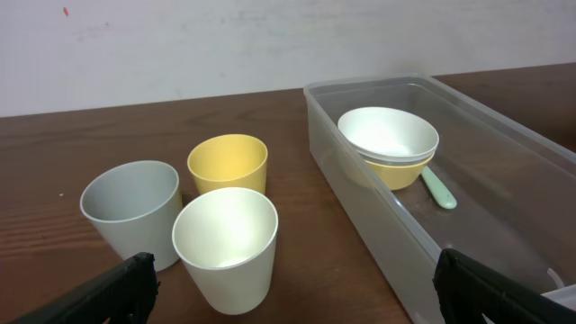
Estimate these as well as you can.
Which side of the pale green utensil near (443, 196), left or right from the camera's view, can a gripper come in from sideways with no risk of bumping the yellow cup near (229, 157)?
Right.

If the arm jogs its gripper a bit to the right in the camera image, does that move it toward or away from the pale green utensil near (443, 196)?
Toward.

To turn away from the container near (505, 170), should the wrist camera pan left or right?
Left.

